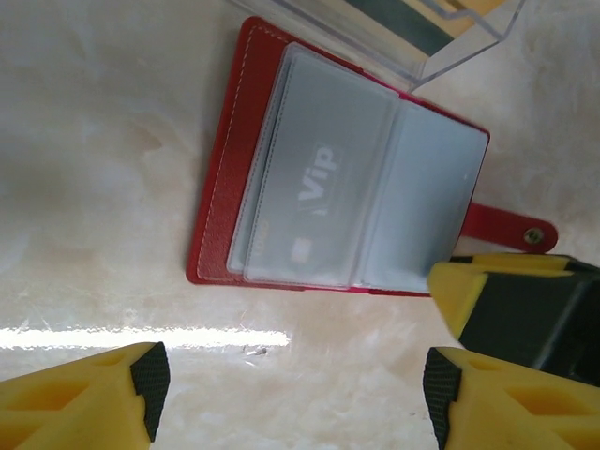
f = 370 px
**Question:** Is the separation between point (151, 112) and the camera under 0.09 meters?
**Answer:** no

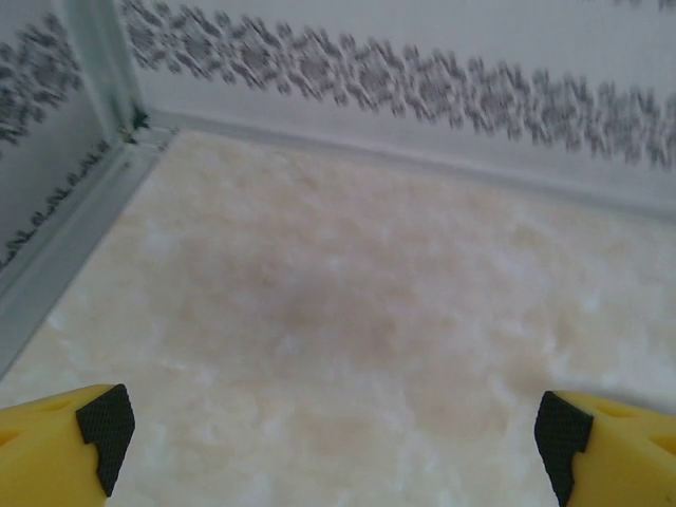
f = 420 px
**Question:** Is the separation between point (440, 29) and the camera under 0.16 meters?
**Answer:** no

